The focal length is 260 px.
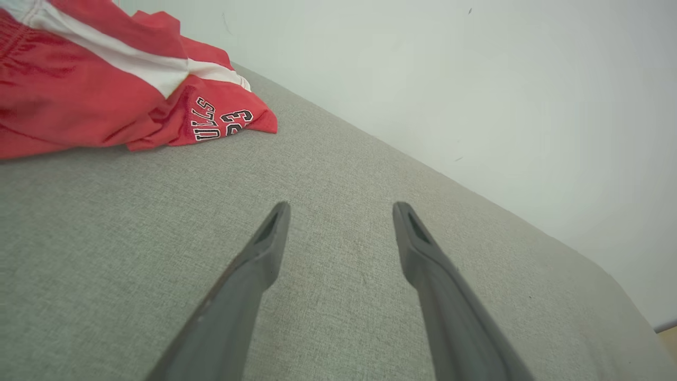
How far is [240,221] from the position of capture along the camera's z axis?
19.5 centimetres

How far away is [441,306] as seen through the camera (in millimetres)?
65

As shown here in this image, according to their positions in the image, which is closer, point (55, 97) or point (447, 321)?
point (447, 321)

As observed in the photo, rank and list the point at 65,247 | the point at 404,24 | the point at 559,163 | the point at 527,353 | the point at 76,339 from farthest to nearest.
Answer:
the point at 559,163 → the point at 404,24 → the point at 527,353 → the point at 65,247 → the point at 76,339

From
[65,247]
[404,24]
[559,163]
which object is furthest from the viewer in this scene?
[559,163]

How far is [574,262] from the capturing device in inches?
18.92

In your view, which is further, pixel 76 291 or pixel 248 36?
pixel 248 36

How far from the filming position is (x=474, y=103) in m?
0.52

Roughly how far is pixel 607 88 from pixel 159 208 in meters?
0.75

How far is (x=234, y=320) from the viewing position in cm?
6.2

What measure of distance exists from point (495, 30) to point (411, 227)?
537 mm

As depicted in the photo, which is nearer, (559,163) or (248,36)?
(248,36)

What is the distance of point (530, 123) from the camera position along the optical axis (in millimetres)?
528

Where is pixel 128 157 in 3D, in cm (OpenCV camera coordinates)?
(-16.2, -3.3, 19.1)

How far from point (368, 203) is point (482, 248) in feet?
0.54

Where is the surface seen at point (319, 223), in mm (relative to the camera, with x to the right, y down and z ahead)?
(-17, 19, 226)

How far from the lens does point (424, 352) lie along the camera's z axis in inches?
7.50

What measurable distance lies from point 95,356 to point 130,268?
47 mm

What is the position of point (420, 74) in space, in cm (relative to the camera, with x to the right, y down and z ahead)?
(15.9, -24.9, 49.7)

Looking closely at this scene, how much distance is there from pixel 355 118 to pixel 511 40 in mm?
317

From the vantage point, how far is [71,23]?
0.464 ft

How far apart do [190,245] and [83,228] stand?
0.202ft

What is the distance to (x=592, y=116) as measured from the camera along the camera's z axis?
504 mm
